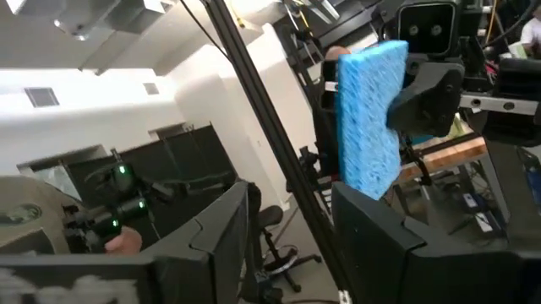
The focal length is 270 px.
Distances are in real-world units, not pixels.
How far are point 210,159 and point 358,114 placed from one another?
3469 mm

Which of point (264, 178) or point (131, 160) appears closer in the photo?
point (131, 160)

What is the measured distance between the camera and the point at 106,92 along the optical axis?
12.227 ft

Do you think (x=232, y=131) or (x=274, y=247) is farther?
(x=232, y=131)

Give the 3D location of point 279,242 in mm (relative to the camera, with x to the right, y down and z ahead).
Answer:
(124, 1113, 3282)

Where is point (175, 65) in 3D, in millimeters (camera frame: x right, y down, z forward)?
(-1412, -1271, 4138)

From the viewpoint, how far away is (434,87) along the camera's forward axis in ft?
0.634

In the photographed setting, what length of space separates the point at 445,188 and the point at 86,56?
422.3cm

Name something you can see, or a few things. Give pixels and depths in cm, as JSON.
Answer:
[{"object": "sponge", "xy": [370, 118], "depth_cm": 16.3}]

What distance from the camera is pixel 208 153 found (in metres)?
3.561

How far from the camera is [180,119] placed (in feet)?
14.093

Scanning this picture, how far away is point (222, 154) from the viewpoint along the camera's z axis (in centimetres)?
376.5

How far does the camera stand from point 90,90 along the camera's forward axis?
141.69 inches

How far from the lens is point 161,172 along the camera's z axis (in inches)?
113.31

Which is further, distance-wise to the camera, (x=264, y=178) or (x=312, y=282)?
(x=264, y=178)

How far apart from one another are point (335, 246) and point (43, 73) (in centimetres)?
412.9

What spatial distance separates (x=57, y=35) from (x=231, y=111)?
211.2 centimetres

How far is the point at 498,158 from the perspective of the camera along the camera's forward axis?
494mm
